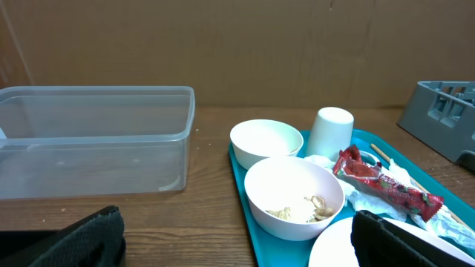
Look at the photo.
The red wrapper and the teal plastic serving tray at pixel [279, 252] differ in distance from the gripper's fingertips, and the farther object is the red wrapper.
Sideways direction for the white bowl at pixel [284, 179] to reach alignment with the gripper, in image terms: left.
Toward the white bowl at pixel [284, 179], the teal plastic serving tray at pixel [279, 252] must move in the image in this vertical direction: up.
